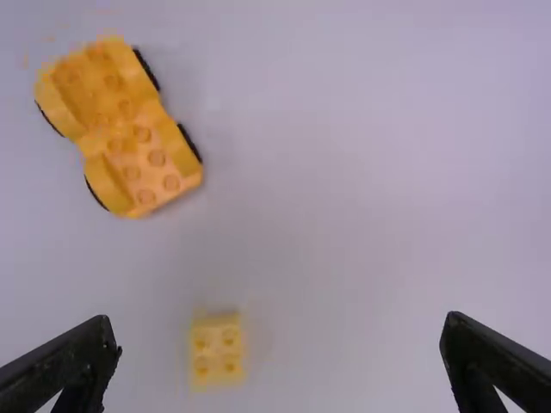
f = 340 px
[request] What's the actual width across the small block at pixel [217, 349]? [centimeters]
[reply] 3.1 centimeters
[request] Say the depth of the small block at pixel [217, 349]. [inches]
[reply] 7.7 inches
